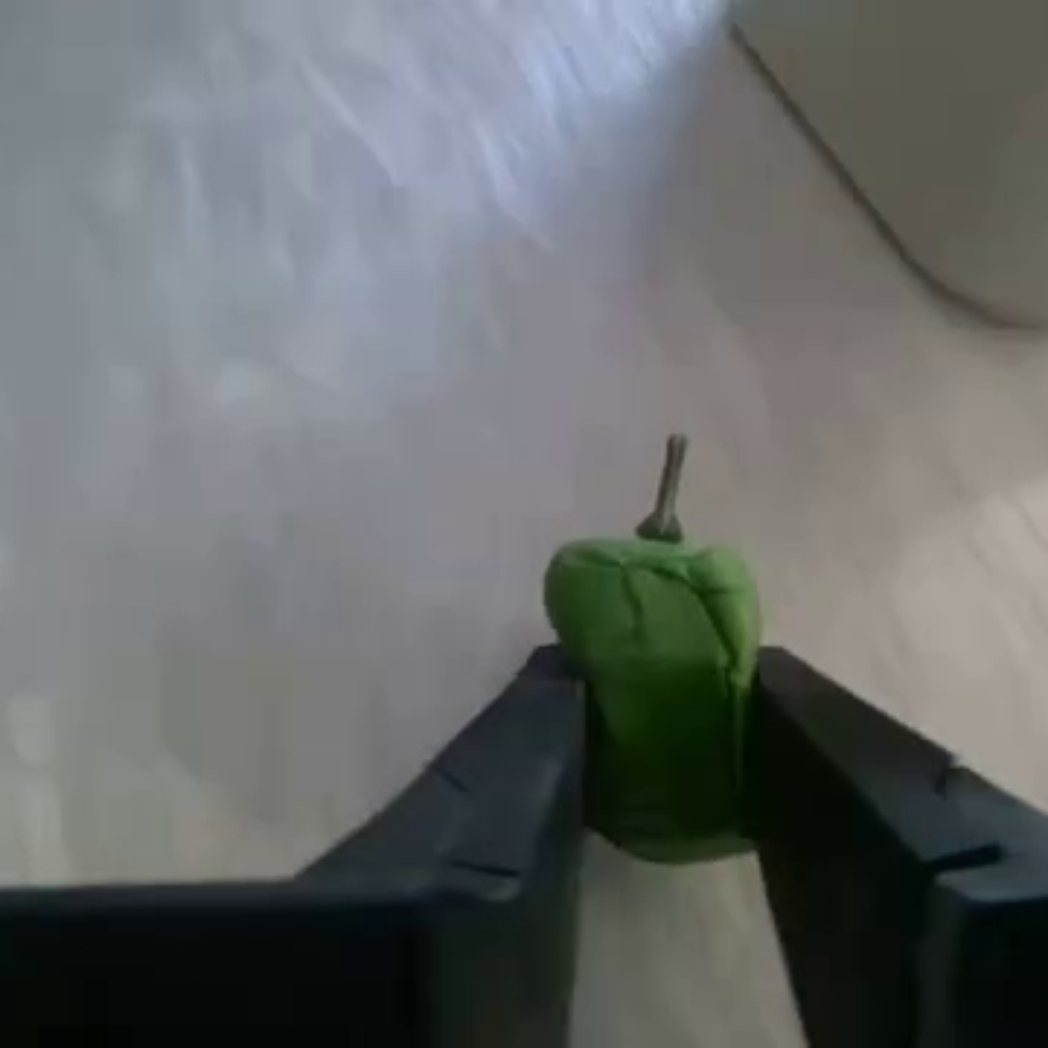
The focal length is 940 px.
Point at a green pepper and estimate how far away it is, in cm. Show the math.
Location: (656, 685)
Edges: (576, 671), (759, 634)
Apparent span = sqrt((759 - 576)^2 + (671 - 634)^2) = 187 px
Actual span ≈ 2.0 cm
Distance = focal length * actual span / apparent span = 940 * 2.0 / 187 = 10.1 cm
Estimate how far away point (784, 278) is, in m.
0.176
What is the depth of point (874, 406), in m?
0.162
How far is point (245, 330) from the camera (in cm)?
15.0
